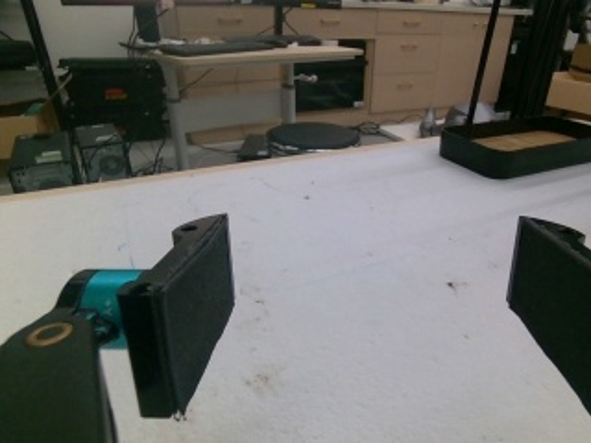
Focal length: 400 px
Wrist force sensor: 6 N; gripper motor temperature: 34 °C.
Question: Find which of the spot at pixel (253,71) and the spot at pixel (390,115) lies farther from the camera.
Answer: The spot at pixel (390,115)

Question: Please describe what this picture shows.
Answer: The picture shows two dark gripper fingers above a marked white work surface, with a black tray at the upper right and a cluttered laboratory or workshop behind it.

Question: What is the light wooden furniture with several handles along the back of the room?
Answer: Cabinets with drawers

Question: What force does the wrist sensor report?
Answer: 6 N

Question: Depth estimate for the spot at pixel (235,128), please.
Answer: 2.55 m

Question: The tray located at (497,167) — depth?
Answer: 0.38 m

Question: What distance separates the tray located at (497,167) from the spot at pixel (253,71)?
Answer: 2.11 m

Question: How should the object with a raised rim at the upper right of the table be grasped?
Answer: By its raised rim

